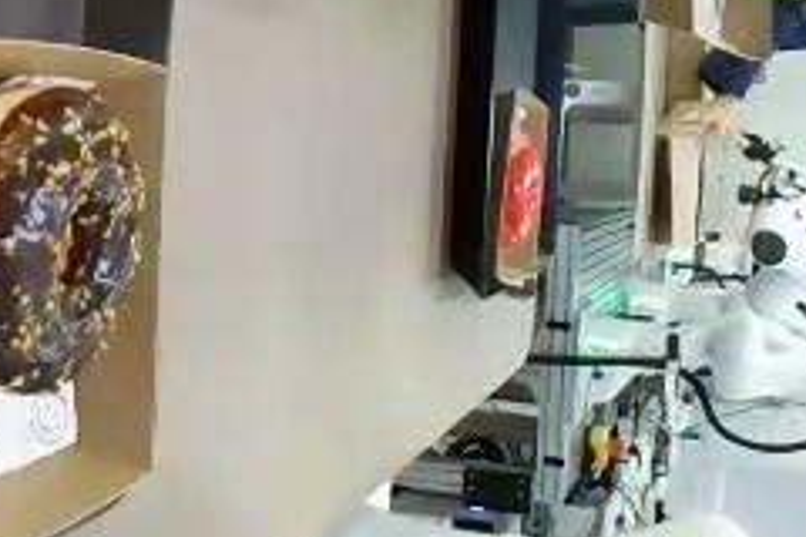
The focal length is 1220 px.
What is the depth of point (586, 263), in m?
2.785
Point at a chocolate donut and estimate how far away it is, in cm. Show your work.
Location: (38, 186)
Edge pixels: (31, 88), (31, 391)
Apparent size = 391 - 88 = 303 px
Physical size ~ 8.8 cm
Depth = focal length * physical size / apparent size = 1220 * 8.8 / 303 = 35.4 cm
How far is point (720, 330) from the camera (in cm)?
272.7
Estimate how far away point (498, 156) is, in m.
0.891
